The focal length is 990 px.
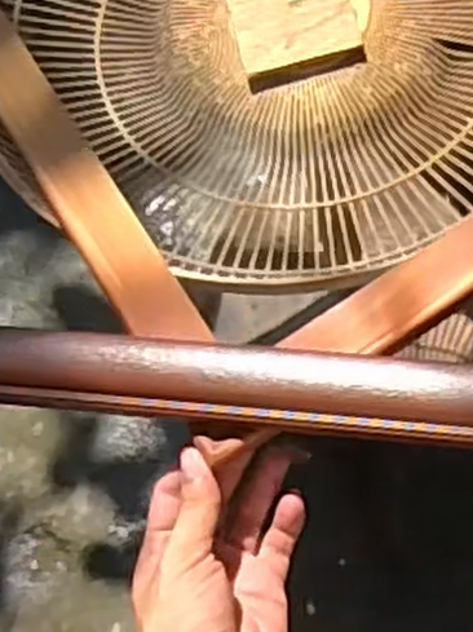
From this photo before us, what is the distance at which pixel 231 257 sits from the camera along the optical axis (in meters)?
0.606

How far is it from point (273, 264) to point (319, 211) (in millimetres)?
47

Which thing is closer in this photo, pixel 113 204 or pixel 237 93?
pixel 113 204

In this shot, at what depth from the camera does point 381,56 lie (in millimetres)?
647

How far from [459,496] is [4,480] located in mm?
668

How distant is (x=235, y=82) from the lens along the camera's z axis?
0.657 m

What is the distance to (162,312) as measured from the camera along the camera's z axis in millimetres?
532

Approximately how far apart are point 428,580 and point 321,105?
2.915 ft

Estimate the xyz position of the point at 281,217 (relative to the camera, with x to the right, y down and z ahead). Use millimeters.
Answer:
(28, -61, 615)

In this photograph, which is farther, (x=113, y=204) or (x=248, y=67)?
(x=248, y=67)

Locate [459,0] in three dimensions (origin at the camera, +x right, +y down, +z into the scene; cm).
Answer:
(15.0, -21.3, 65.2)

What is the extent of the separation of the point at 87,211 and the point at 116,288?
0.054 m

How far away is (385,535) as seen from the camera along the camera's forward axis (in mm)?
1366

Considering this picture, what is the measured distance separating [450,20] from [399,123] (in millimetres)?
85

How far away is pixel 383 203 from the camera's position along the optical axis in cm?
61.2

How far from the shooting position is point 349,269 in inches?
22.93

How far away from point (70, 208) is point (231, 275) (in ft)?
0.327

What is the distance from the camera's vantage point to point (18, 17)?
0.699 m

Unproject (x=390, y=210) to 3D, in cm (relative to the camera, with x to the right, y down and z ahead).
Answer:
(9.6, -6.6, 60.9)

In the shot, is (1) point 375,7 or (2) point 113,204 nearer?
(2) point 113,204

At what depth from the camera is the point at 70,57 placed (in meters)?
0.696
